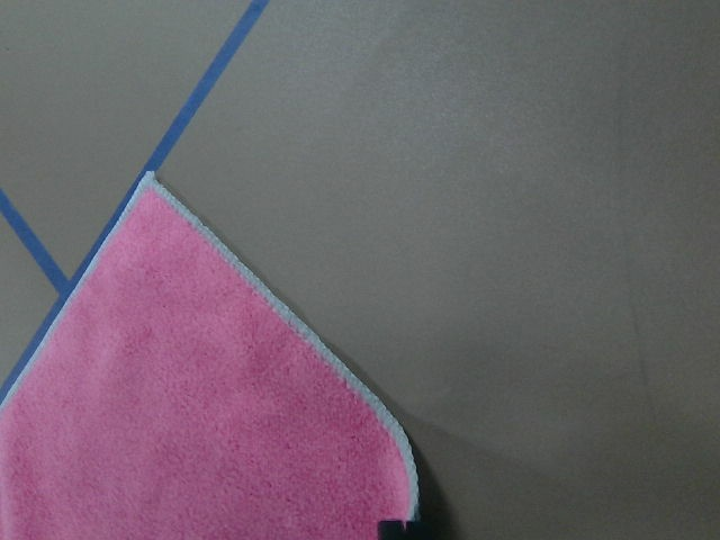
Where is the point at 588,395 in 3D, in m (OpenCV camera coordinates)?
(0.076, 0.042, 0.172)

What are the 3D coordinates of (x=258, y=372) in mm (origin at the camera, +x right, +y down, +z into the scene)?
(-44, 45, 224)

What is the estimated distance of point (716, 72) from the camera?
0.558ft

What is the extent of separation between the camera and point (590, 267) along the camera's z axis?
17.8 cm

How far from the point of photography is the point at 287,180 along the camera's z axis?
237mm

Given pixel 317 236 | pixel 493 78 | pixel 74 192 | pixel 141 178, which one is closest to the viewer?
pixel 493 78

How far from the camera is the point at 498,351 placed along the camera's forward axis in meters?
0.186

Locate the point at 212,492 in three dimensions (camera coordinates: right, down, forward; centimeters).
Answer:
(-6.4, 9.7, 22.5)

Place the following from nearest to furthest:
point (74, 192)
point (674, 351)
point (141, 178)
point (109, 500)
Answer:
point (674, 351) → point (109, 500) → point (141, 178) → point (74, 192)

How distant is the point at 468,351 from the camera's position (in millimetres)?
191

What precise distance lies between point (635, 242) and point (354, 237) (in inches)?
4.10

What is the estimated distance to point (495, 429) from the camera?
0.183m

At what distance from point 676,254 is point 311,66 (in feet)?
0.560

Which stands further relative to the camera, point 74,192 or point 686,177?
point 74,192

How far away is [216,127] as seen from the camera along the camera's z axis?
0.261 meters

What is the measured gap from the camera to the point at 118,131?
11.56 inches

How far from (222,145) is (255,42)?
0.054 m

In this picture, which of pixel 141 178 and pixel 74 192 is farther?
pixel 74 192

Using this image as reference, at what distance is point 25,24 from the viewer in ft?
1.159

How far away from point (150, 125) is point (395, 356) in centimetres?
18.8

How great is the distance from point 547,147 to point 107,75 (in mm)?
256

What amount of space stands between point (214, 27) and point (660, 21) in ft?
0.683

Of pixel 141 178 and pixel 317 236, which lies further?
pixel 141 178
